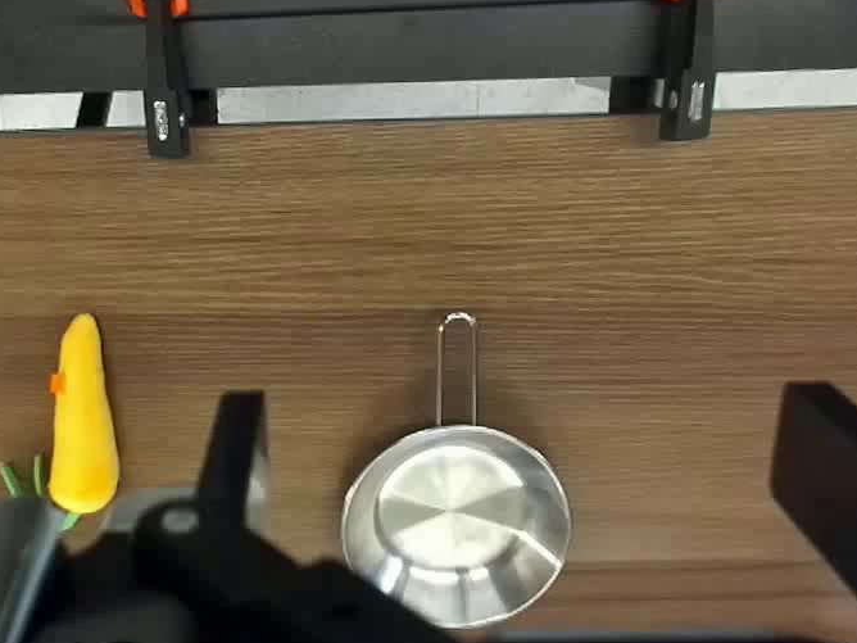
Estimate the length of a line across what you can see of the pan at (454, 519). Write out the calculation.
Real size ≈ 11.8 cm
Edges: (398, 439), (571, 534)
Size in pixels = √((571 - 398)² + (534 - 439)²) = 197 px
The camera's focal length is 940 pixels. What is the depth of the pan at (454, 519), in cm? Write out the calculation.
Distance from the camera = focal length × real size / size in pixels = 940 × 11.8 / 197 = 56.3 cm
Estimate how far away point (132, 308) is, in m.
0.54
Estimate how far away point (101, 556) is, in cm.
11.6
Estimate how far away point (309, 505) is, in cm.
58.4
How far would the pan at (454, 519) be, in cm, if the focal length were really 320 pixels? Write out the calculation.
Distance from the camera = focal length × real size / size in pixels = 320 × 11.8 / 197 = 19.2 cm
